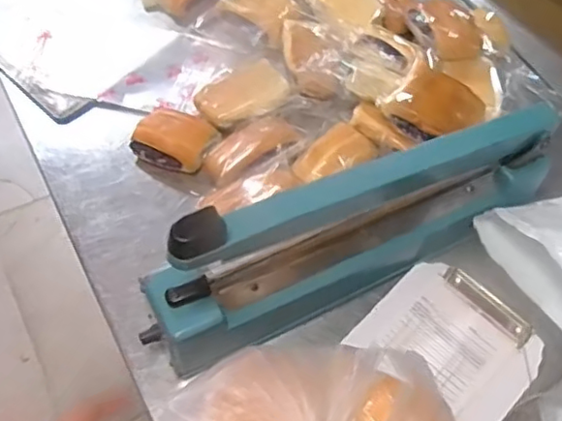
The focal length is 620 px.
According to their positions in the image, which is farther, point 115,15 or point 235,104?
point 115,15

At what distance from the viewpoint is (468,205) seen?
62.4 centimetres

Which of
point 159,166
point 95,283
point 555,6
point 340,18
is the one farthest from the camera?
point 555,6

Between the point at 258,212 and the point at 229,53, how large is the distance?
1.214 feet

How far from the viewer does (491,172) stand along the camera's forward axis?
620 mm

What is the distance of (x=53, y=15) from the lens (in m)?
0.805

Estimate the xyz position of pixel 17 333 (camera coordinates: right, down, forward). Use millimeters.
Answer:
(-571, 267, 1353)

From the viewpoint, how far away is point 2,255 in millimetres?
1403

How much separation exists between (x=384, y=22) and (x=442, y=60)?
108mm

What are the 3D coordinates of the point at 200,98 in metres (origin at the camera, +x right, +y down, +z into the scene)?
(-0.093, -0.129, 0.712)

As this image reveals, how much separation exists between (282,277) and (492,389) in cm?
22.3

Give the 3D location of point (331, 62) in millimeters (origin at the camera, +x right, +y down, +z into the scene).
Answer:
(61, -177, 735)

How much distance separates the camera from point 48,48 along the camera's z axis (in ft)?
2.543

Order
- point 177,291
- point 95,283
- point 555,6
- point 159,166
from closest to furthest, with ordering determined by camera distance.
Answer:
point 177,291 < point 95,283 < point 159,166 < point 555,6

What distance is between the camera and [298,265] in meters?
0.560

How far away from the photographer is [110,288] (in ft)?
2.071

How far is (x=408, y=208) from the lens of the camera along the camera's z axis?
589 millimetres

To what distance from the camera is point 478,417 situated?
561 mm

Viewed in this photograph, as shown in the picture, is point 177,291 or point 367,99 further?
point 367,99

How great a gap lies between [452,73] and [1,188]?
1.141m

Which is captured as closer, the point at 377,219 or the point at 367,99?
the point at 377,219

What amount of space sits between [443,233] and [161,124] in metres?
0.331

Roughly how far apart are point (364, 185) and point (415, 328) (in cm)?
16.9
